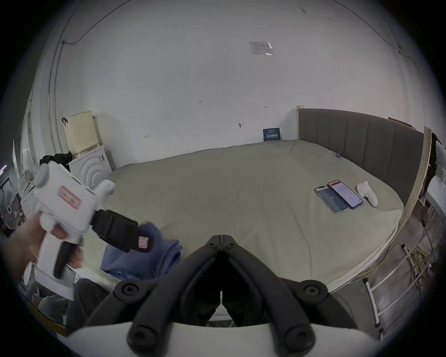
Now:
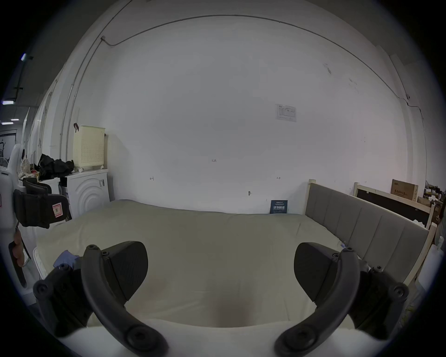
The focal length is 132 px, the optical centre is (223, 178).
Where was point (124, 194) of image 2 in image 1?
[124, 161]
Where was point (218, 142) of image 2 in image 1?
[200, 85]
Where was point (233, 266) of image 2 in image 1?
[231, 177]
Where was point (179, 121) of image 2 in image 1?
[159, 77]
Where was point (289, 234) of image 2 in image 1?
[283, 151]
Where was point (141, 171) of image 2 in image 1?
[135, 133]
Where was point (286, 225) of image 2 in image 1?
[279, 147]
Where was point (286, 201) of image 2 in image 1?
[278, 129]
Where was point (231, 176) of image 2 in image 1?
[219, 112]
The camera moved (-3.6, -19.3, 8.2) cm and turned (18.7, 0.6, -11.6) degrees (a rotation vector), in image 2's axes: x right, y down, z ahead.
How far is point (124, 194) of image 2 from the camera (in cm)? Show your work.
In image 1: (124, 161)
Lens distortion: too large to triangulate
Depth ≈ 126.0 cm
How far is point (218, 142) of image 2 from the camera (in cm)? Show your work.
In image 1: (200, 85)
Lens distortion: too large to triangulate
Depth ≈ 114.5 cm
